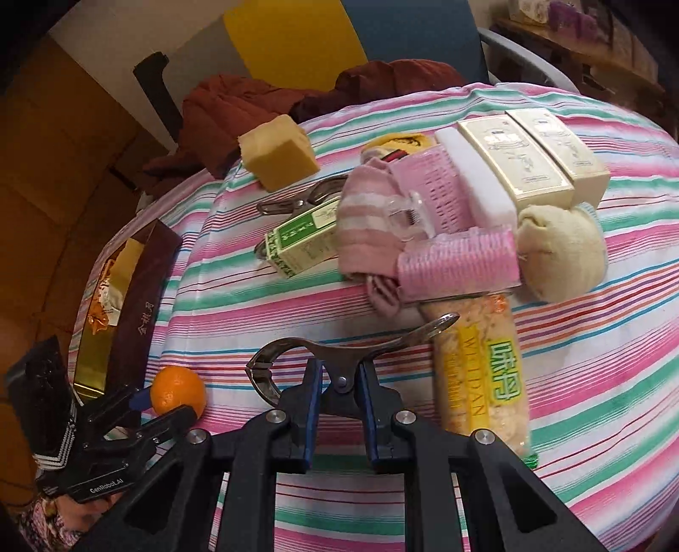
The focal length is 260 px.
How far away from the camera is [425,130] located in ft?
0.759

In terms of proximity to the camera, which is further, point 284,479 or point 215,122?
point 215,122

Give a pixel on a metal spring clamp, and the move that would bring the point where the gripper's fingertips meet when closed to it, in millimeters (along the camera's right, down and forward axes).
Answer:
(339, 361), offset (0, -7, -12)

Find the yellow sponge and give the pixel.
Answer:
(278, 159)

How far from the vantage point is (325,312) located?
19.0cm

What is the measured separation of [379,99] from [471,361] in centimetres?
38.8

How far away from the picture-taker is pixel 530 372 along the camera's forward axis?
12.0 centimetres

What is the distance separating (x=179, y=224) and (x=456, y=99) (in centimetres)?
43.9

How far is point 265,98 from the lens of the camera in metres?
0.362

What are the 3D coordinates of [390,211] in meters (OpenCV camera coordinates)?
(0.029, -0.048, 0.140)

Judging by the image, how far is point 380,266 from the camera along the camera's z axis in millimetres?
143

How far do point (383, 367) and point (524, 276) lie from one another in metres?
0.103

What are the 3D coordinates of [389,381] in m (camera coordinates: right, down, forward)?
(0.032, 0.052, 0.154)

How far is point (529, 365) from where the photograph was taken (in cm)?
12.2

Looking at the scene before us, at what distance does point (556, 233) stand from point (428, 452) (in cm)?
11.7

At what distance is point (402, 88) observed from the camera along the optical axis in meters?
0.302

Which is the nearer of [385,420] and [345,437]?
[385,420]

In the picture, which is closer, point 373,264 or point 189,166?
point 373,264

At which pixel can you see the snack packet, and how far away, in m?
(484, 374), 0.116 m

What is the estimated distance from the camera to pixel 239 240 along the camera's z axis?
26.2 centimetres
